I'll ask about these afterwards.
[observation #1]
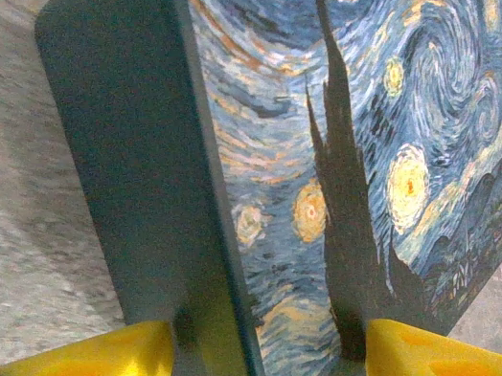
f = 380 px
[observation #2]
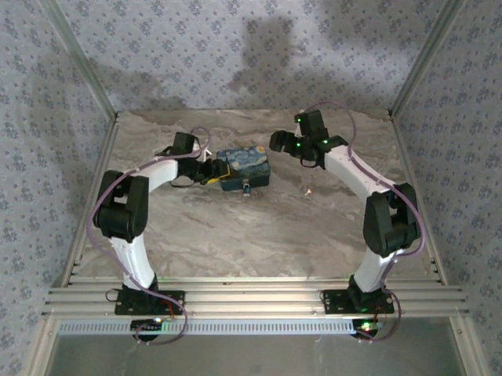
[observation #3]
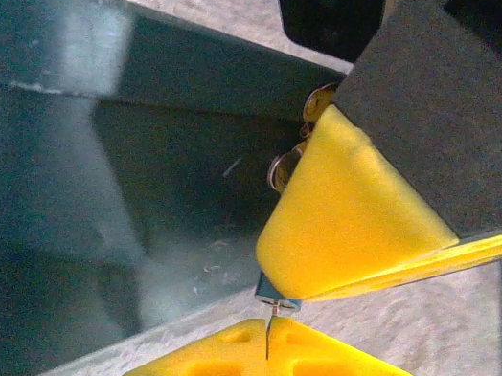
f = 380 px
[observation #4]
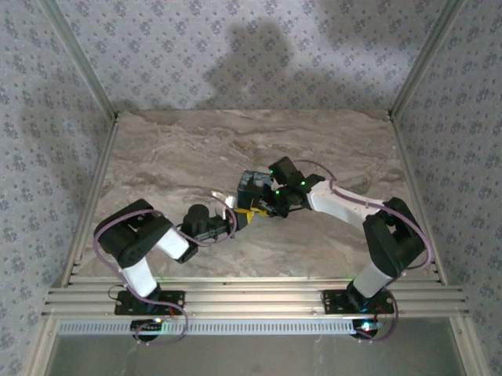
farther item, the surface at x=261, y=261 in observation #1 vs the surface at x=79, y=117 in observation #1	the surface at x=79, y=117 in observation #1
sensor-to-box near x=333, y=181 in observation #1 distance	7.9 centimeters
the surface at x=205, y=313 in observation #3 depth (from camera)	17.9 centimeters
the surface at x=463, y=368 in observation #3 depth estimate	28.3 centimeters
